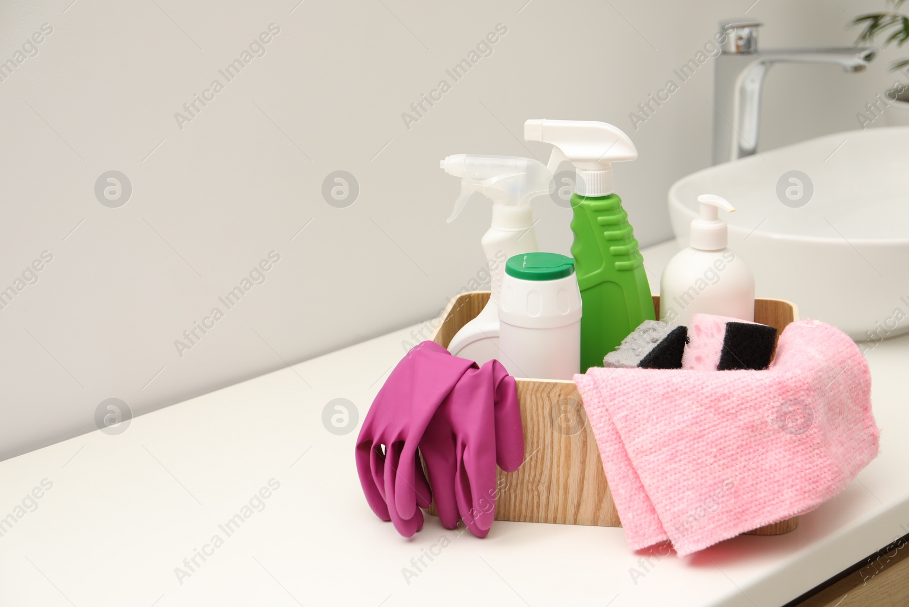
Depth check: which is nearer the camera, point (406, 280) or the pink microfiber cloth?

the pink microfiber cloth

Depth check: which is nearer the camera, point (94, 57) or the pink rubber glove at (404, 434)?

the pink rubber glove at (404, 434)

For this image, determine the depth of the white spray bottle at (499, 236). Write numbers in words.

one hundred four centimetres

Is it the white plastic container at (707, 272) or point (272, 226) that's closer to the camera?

the white plastic container at (707, 272)

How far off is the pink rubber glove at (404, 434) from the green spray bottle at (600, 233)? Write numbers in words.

twenty-six centimetres

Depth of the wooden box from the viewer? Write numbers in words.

ninety-five centimetres

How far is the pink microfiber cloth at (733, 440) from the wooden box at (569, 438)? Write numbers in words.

thirteen centimetres

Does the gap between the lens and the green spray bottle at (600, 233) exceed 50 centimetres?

yes

